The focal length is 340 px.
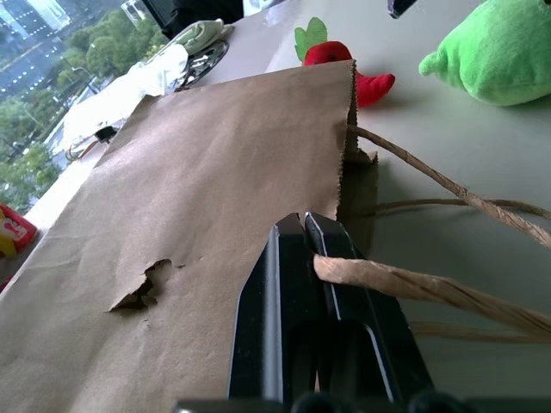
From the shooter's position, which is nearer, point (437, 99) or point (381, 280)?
point (381, 280)

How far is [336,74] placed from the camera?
0.578 feet

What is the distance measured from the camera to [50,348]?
0.445 feet

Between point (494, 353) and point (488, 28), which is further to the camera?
point (488, 28)

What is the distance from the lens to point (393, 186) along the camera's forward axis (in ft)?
0.70

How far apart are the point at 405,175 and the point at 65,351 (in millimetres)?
201

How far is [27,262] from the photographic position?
6.95 inches

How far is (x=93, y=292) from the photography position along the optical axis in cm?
14.7

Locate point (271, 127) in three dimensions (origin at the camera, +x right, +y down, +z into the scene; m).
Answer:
(-0.001, -0.039, 0.162)

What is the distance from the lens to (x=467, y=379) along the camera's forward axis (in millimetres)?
134

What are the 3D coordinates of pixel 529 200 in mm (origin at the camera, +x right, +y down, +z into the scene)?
(126, -5, 164)

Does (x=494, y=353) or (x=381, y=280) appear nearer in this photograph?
(x=381, y=280)

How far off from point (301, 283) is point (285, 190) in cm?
7.2

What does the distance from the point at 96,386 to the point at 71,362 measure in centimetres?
2.0

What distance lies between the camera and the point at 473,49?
197mm

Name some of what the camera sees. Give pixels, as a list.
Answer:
- twine handle (405, 285)

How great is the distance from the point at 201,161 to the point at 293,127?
0.160 feet

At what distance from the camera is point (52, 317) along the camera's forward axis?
146 millimetres
